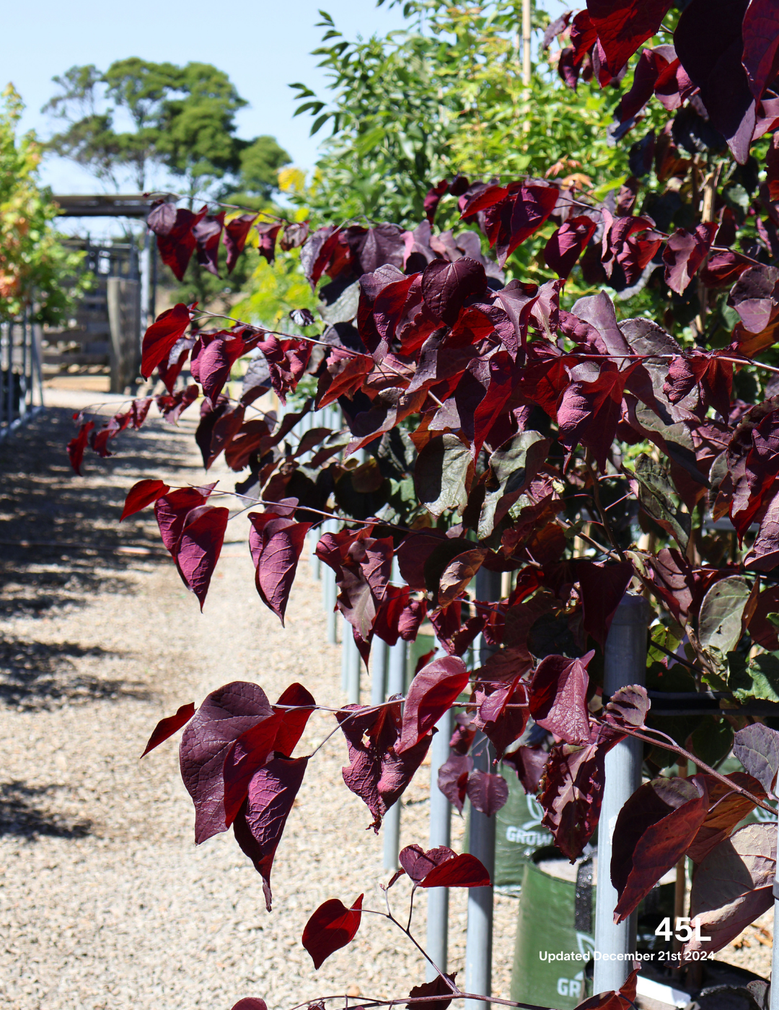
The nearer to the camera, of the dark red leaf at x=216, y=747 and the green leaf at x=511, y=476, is the dark red leaf.
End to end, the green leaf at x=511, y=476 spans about 9 cm.
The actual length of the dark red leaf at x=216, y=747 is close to 11 cm.
